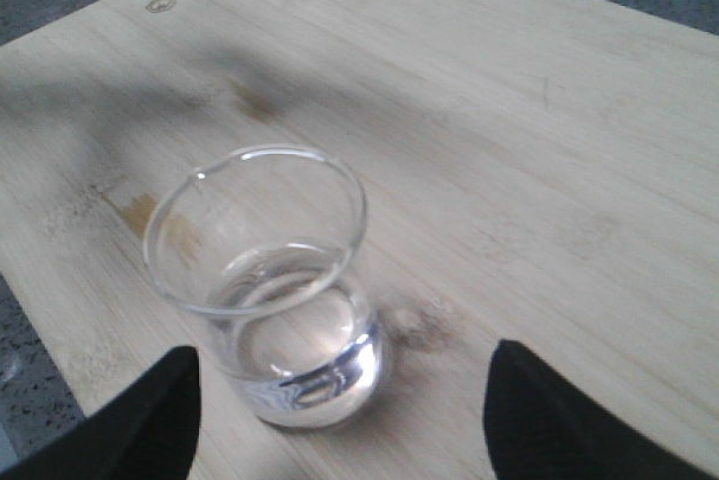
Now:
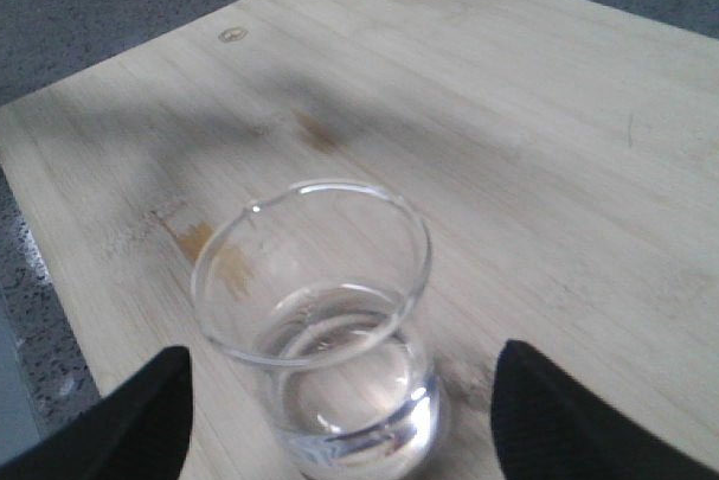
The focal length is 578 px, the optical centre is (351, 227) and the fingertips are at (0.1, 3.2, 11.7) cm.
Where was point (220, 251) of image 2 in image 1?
[167, 221]
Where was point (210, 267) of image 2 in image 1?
[159, 234]
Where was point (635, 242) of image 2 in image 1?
[551, 193]
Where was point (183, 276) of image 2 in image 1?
[129, 247]
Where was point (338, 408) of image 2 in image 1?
[288, 355]
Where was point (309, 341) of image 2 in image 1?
[260, 298]
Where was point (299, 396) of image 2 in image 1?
[252, 349]
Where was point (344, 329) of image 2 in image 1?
[292, 286]
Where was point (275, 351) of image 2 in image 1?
[228, 306]
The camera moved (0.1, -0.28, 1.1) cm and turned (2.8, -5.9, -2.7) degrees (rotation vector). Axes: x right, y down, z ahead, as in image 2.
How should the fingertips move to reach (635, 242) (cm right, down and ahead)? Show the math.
In image 1: (551, 193)
Lens distortion: small, but the parallax is too slight for a reliable depth
Depth by eye ≈ 17.6 cm
Right of the camera = (x - centre x) * depth / focal length = (635 - 351) * 17.6 / 578 = 8.6 cm
Down from the camera = (y - centre y) * depth / focal length = (242 - 227) * 17.6 / 578 = 0.5 cm
From the fingertips = (right, down, depth) - fingertips = (8.6, 0.5, 17.6) - (0.1, 3.2, 11.7) = (8.5, -2.7, 5.9) cm
Is that point where the fingertips would close? no
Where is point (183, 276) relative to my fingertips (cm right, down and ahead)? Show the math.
In image 1: (129, 247)
Lens distortion: small, but the parallax is too slight for a reliable depth
Depth by eye ≈ 20.9 cm
Right of the camera = (x - centre x) * depth / focal length = (183 - 351) * 20.9 / 578 = -6.1 cm
Down from the camera = (y - centre y) * depth / focal length = (276 - 227) * 20.9 / 578 = 1.8 cm
From the fingertips = (right, down, depth) - fingertips = (-6.1, 1.8, 20.9) - (0.1, 3.2, 11.7) = (-6.2, -1.4, 9.2) cm
Is that point where the fingertips would close? no
